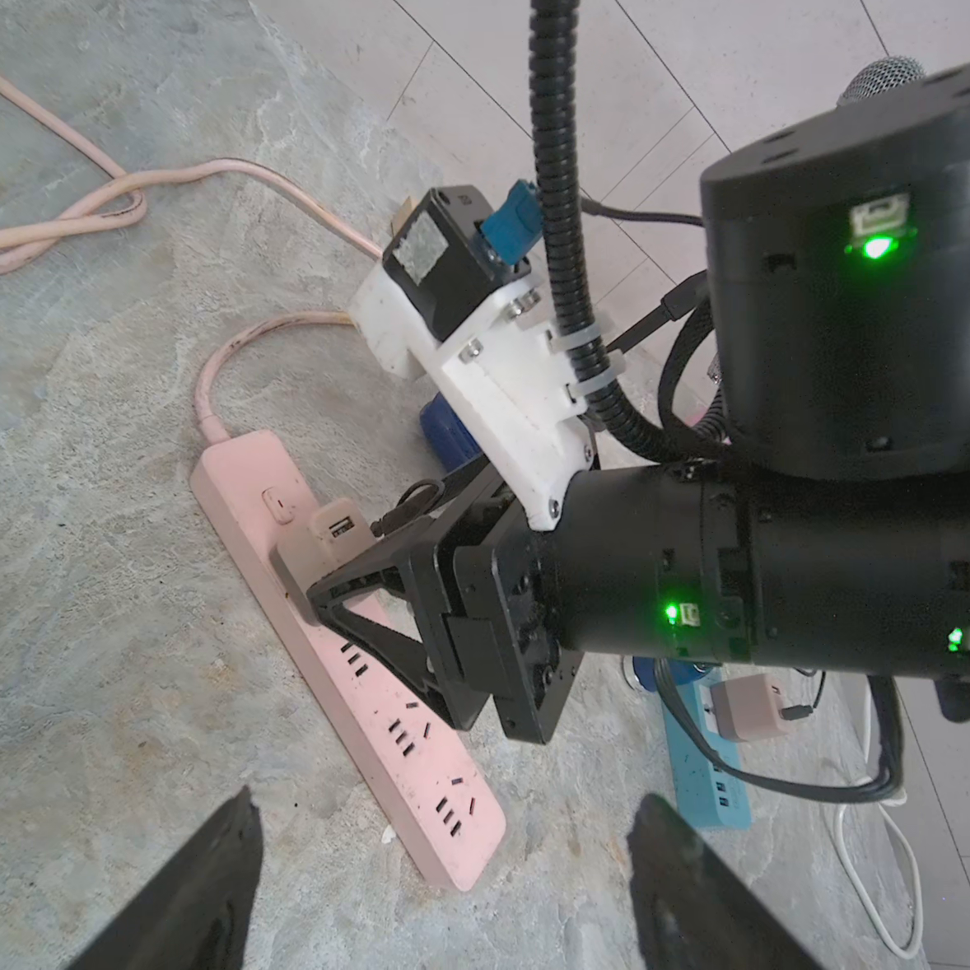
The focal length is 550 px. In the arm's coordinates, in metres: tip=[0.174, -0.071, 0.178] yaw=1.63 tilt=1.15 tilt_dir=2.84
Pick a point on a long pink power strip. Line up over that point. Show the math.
Long pink power strip: pixel (406, 748)
Going straight down, the gripper lands at: (170, 843)
Gap right in the picture ≈ 0.102 m
Gap up in the picture ≈ 0.040 m
Picture right, in the arm's axes = (cos(yaw), sin(yaw)) = (cos(1.63), sin(1.63)) = (-0.059, 0.998)
Picture up, in the arm's axes = (-sin(yaw), cos(yaw)) = (-0.998, -0.059)
Move = gap right × picture right + gap up × picture up = 0.102 × (-0.059, 0.998) + 0.040 × (-0.998, -0.059) = (-0.046, 0.099) m
New position = tip + move = (0.174, -0.071) + (-0.046, 0.099) = (0.128, 0.028) m
Length of the move = √((-0.046)² + 0.099²) = 0.109 m
Lined up before moving (within 0.02 m)? 0.109 ≥ 0.02, so no
